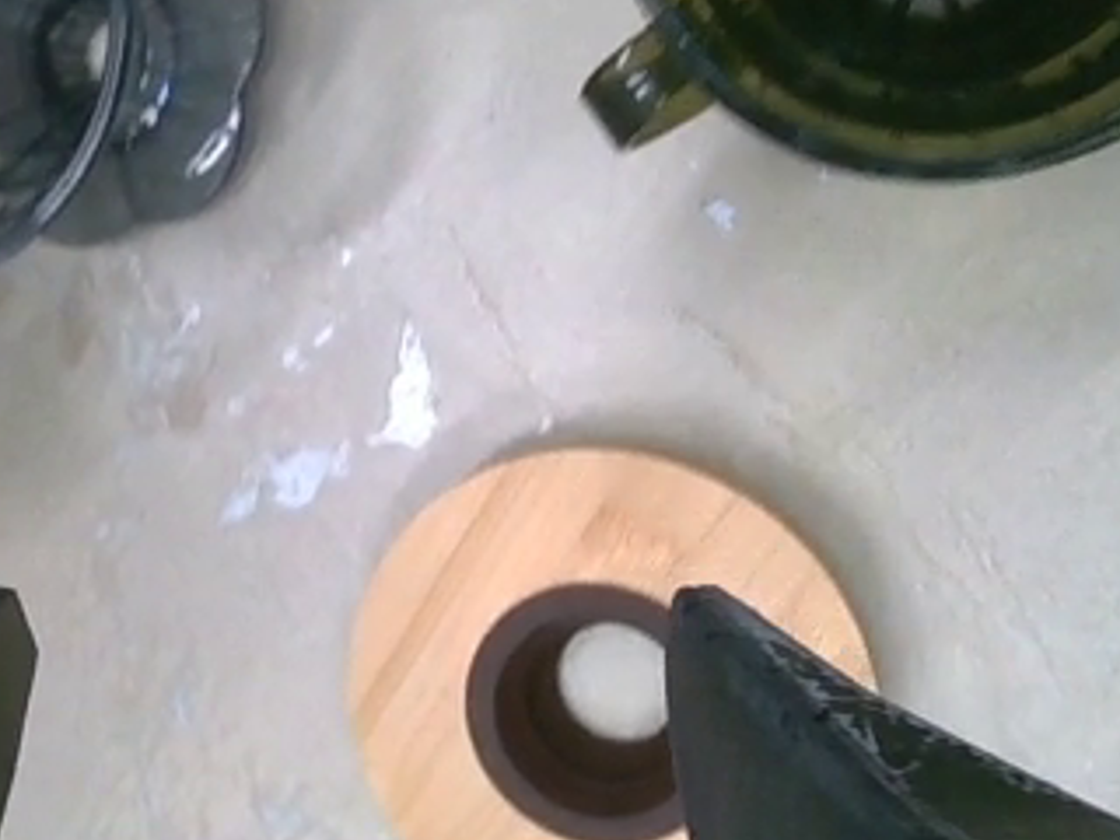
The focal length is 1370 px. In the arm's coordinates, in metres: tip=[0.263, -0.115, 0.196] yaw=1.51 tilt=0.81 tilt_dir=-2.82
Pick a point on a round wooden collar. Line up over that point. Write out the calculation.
Round wooden collar: pixel (558, 540)
Spot straight below the gripper: (651, 426)
Gap right in the image ≈ -0.016 m
Gap up in the image ≈ -0.024 m
Image right, in the arm's axes = (cos(yaw), sin(yaw)) = (cos(1.51), sin(1.51)) = (0.061, 0.998)
Image up, in the arm's axes = (-sin(yaw), cos(yaw)) = (-0.998, 0.061)
Move = gap right × image right + gap up × image up = -0.016 × (0.061, 0.998) + (-0.024) × (-0.998, 0.061) = (0.023, -0.017) m
New position = tip + move = (0.263, -0.115) + (0.023, -0.017) = (0.286, -0.132) m
Length of the move = √(0.023² + (-0.017)²) = 0.029 m
Already lined up (within 0.02 m)? 0.029 ≥ 0.02, so no
